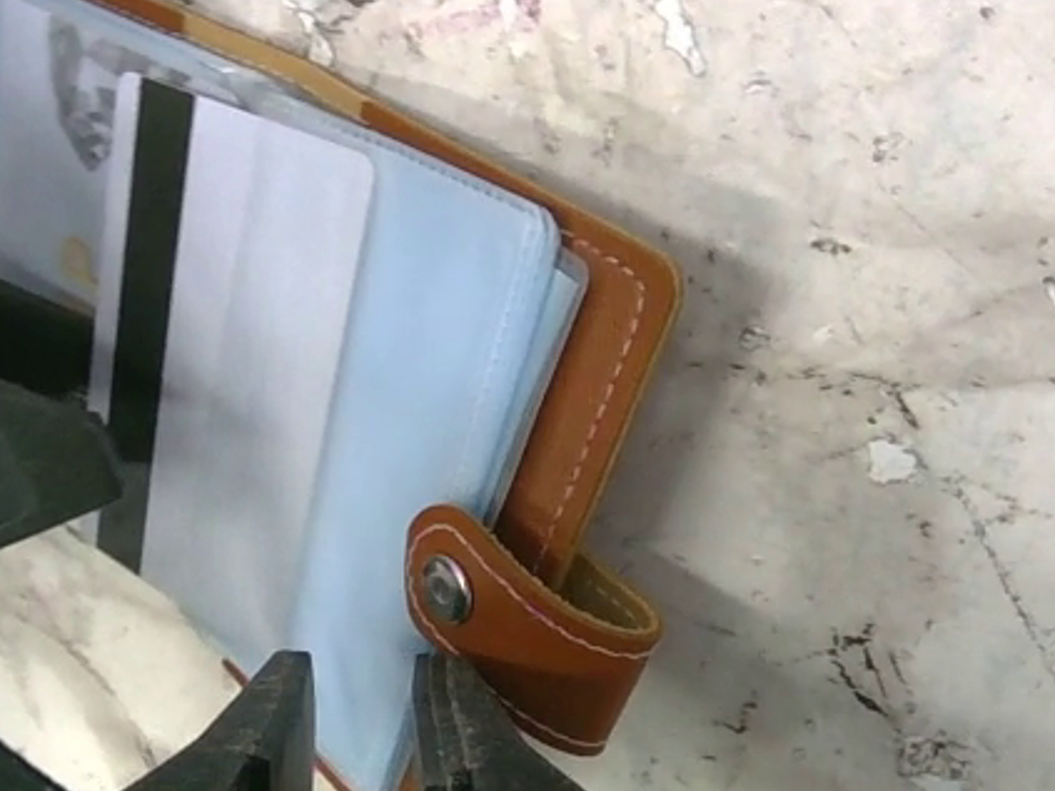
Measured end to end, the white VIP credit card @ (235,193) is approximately 8.6cm.
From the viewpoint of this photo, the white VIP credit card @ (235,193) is 16.4cm away.
